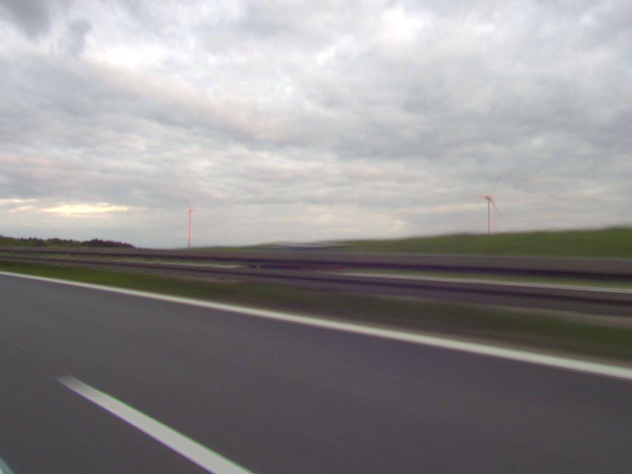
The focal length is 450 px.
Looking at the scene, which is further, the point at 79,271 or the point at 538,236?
the point at 538,236

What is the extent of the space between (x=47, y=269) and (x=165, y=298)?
1355 cm

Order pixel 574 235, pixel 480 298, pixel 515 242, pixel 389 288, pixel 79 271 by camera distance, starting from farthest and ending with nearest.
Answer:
pixel 515 242 > pixel 574 235 > pixel 79 271 > pixel 389 288 > pixel 480 298

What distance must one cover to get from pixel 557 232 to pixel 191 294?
72.5ft

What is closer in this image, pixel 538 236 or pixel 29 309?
pixel 29 309

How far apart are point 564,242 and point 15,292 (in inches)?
928

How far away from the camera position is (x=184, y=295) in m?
12.1

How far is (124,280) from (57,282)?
3020 millimetres

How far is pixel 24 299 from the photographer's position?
39.9ft

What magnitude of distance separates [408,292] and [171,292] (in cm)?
765

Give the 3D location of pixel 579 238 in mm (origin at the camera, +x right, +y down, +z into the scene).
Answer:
(13927, 72, 22900)

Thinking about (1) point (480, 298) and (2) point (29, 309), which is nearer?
(1) point (480, 298)

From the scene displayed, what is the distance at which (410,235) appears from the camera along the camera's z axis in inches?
1322

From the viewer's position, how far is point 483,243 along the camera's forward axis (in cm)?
2665

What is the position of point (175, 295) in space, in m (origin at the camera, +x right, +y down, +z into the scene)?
(-3.67, 1.48, 12.27)

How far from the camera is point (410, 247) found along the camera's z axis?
29129mm

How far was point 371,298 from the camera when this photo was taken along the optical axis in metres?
8.95

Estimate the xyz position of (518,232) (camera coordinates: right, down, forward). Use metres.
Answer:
(13.18, -0.27, 28.50)

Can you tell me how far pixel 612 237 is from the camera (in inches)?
871

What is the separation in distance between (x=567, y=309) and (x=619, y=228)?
21741mm

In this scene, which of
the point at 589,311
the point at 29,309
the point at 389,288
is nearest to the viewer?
the point at 589,311

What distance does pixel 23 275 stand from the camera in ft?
67.7

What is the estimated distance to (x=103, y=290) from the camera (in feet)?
45.0
